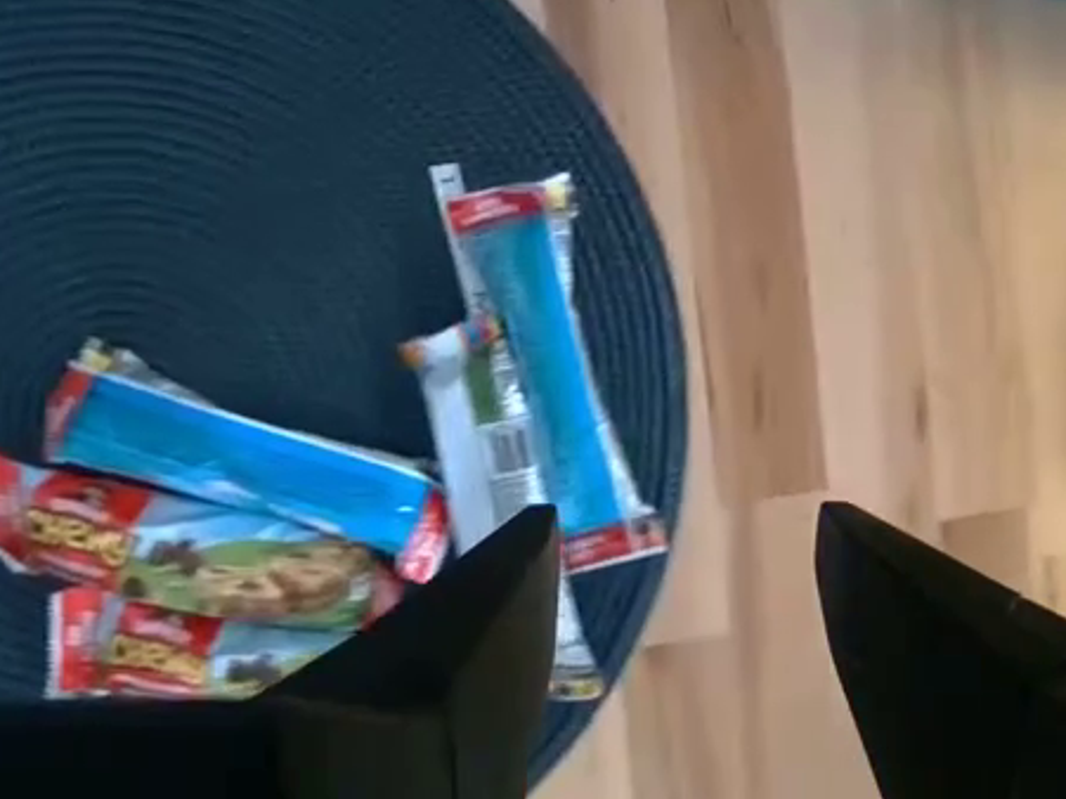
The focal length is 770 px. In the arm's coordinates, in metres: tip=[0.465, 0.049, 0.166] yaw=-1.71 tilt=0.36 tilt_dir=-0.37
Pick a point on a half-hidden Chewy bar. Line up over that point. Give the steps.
Half-hidden Chewy bar: at (202, 556)
Going straight down, the gripper lands at: (608, 454)
Offset right in the picture ≈ -0.128 m
Offset up in the picture ≈ -0.031 m
Picture right, in the arm's axes = (cos(yaw), sin(yaw)) = (cos(-1.71), sin(-1.71)) = (-0.139, -0.990)
Picture up, in the arm's axes = (-sin(yaw), cos(yaw)) = (0.990, -0.139)
Move = offset right × picture right + offset up × picture up = -0.128 × (-0.139, -0.990) + (-0.031) × (0.990, -0.139) = (-0.013, 0.131) m
Target = tip + move = (0.465, 0.049) + (-0.013, 0.131) = (0.452, 0.180) m
Distance to move = √((-0.013)² + 0.131²) = 0.132 m
Lined up before the move (within 0.02 m)? 0.132 ≥ 0.02, so no
